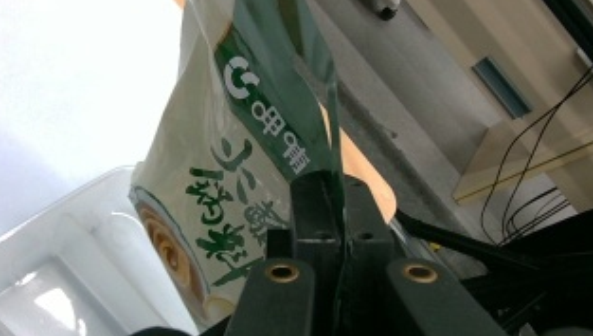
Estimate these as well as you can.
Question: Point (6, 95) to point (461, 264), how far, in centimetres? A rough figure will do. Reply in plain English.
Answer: The straight-line distance between point (6, 95) and point (461, 264) is 139 centimetres.

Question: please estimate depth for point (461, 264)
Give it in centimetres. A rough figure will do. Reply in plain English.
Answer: From the viewpoint of this photo, point (461, 264) is 138 centimetres away.

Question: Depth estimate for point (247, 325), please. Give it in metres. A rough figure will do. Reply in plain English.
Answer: From where the picture was taken, point (247, 325) is about 0.06 metres away.

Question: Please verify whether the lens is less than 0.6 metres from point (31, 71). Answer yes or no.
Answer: yes

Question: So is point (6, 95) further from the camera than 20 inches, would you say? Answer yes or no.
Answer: no

